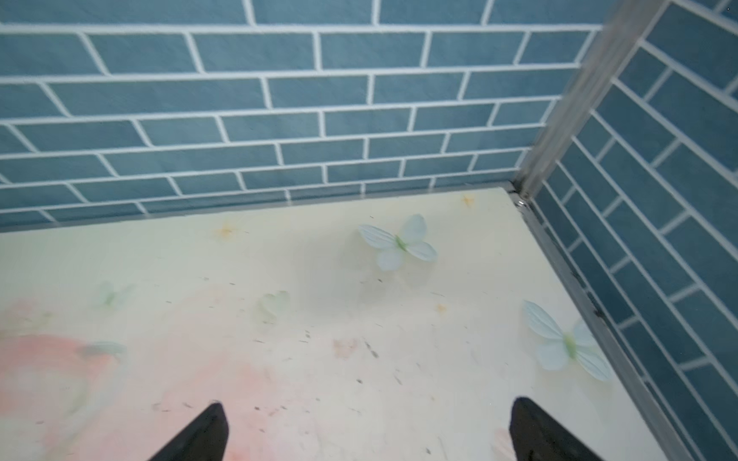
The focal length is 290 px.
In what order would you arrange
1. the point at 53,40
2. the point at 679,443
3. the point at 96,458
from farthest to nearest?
the point at 679,443, the point at 53,40, the point at 96,458

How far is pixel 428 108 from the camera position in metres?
0.407

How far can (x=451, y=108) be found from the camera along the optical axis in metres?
0.414

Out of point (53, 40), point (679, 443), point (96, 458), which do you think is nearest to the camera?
point (96, 458)

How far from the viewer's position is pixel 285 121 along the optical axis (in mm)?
379

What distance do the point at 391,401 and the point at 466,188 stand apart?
355mm

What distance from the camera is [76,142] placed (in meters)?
0.349

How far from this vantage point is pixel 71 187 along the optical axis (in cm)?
39.0

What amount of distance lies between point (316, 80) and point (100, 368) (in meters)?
0.380

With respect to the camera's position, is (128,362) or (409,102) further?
(409,102)

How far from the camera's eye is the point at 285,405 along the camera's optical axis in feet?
0.936

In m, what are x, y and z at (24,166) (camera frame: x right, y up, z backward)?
(-0.427, 0.073, -0.357)

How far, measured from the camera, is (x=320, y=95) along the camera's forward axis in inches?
14.38

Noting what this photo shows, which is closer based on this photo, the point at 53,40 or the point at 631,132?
the point at 53,40

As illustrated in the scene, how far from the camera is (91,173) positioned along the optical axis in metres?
0.381

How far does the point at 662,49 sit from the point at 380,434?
1.649ft

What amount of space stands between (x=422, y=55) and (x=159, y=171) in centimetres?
37.2

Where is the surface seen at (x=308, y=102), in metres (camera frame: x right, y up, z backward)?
(-0.075, 0.148, -0.368)

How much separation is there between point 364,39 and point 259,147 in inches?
7.29

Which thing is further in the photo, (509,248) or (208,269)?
(509,248)

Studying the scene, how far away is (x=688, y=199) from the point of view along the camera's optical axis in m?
0.320

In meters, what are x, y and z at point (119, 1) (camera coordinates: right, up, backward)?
(-0.223, 0.190, -0.269)

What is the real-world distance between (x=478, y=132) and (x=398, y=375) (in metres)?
0.352
